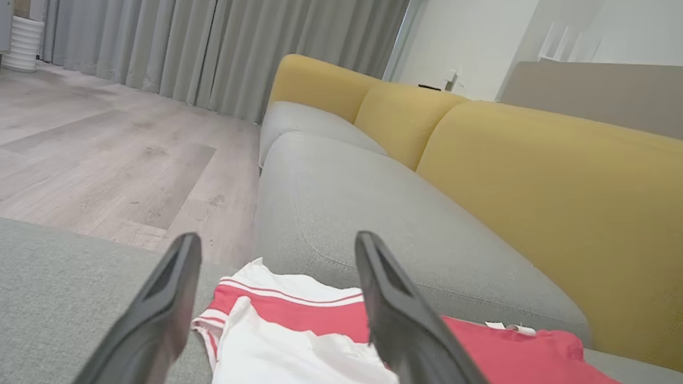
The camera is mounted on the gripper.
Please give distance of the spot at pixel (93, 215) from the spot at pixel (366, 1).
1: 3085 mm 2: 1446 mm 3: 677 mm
1
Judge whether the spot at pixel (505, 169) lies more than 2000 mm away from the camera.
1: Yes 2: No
2
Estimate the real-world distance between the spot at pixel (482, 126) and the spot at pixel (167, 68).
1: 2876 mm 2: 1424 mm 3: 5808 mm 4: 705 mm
1
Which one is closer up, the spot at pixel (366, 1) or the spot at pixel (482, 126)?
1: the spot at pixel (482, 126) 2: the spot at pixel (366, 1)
1
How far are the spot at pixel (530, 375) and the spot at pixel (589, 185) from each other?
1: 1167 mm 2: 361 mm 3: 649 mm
3
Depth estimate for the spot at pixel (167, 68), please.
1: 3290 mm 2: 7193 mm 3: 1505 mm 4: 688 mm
1
